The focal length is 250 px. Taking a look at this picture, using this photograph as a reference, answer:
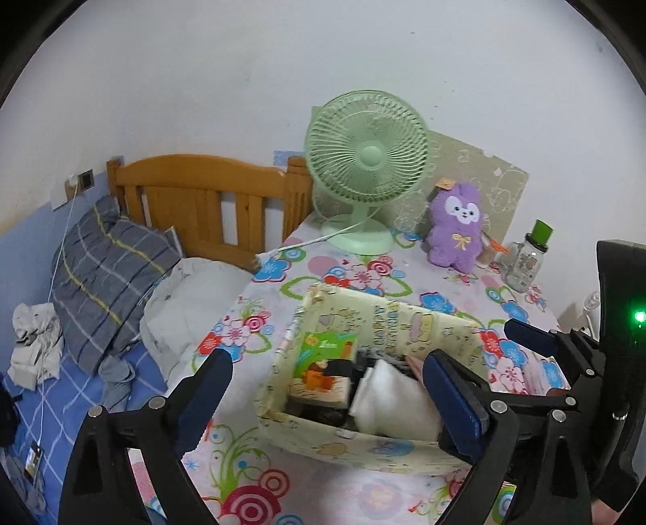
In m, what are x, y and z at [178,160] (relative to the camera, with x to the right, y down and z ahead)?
(-0.481, -0.399, 0.633)

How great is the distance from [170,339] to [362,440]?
407 mm

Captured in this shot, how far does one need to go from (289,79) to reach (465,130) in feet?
1.50

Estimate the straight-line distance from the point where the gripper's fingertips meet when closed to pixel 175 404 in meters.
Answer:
0.08

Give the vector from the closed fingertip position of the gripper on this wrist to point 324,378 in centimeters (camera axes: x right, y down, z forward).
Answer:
(-0.1, 5.0, 7.8)

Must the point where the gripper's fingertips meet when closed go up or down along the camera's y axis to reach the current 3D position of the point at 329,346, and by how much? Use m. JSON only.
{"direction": "down", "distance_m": 0.026}

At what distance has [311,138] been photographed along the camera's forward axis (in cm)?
36.2

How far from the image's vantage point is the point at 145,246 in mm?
661

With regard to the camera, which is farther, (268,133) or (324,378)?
(268,133)

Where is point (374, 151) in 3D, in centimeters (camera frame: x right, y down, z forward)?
(7.7, -20.4, 34.5)

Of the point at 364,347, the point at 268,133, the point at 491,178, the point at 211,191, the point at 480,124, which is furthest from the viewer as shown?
the point at 211,191

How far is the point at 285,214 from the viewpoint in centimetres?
66.3

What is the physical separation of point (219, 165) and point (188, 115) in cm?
23.4

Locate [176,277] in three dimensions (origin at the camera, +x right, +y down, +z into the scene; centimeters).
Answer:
(-41.3, -1.4, 60.0)

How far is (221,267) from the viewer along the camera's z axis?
539mm

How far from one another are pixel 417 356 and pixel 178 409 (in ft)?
0.90

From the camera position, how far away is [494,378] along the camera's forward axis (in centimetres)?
29.5

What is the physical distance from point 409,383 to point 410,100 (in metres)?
0.59

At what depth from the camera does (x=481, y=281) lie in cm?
50.8

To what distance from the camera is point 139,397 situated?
1.453 feet

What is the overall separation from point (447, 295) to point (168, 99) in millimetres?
1000

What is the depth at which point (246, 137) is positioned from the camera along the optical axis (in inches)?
23.08

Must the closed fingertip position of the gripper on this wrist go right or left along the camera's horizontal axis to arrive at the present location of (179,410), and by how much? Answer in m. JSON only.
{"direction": "left", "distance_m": 0.048}

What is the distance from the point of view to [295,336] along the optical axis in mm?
214

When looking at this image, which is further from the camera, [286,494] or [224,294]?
[224,294]

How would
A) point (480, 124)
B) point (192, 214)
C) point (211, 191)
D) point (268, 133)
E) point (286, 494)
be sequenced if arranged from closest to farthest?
point (286, 494), point (480, 124), point (268, 133), point (211, 191), point (192, 214)

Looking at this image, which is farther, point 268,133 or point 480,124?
point 268,133
